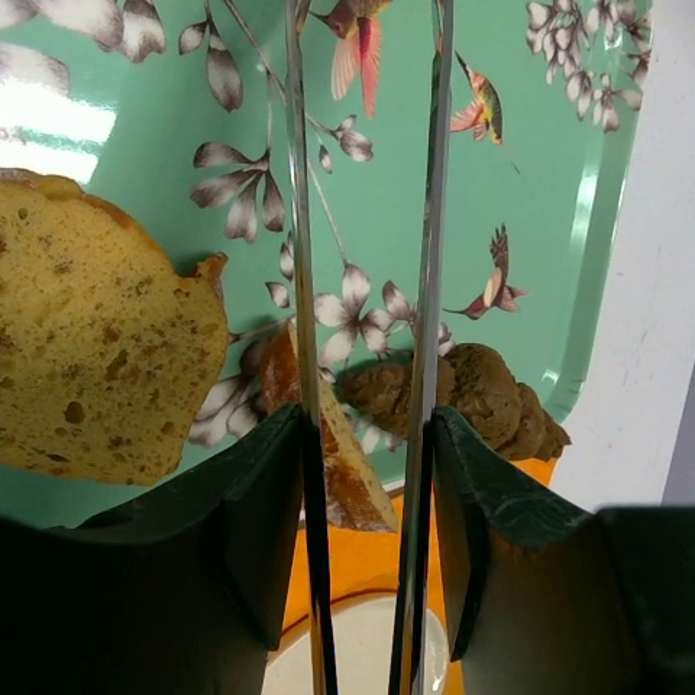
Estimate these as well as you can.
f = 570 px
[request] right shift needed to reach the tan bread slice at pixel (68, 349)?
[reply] no
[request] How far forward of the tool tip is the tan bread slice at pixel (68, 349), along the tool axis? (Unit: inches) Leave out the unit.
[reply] 1.0
